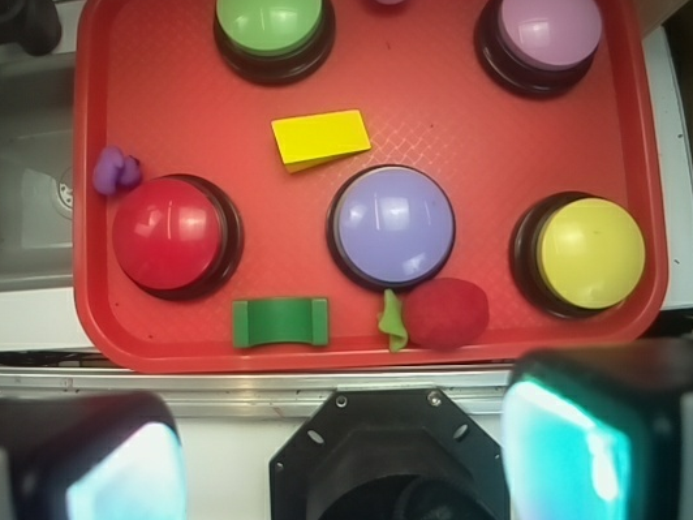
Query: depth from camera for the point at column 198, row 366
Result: ~11.6 in
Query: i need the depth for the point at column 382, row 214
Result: ~11.0 in
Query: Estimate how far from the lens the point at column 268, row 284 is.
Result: ~12.0 in
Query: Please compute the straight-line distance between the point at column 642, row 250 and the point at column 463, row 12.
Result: ~8.5 in
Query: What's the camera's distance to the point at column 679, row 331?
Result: ~12.8 in
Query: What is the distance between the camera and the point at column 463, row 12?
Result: ~12.5 in
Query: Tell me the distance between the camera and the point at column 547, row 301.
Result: ~11.6 in
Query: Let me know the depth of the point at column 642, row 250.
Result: ~11.2 in
